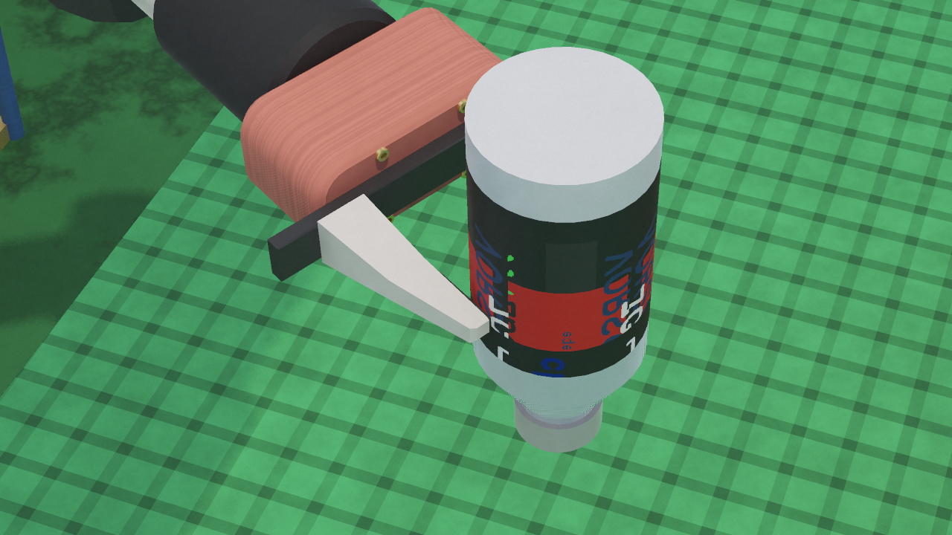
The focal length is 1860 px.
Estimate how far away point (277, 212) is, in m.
2.270
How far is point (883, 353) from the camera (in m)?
2.105
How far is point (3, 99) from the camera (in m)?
1.072
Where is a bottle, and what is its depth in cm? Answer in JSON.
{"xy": [562, 232], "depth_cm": 52.0}
